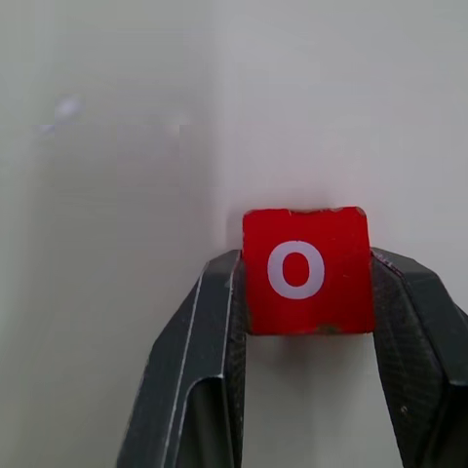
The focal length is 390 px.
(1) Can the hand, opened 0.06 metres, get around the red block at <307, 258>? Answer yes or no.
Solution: yes
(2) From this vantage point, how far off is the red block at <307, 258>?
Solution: 3.8 inches
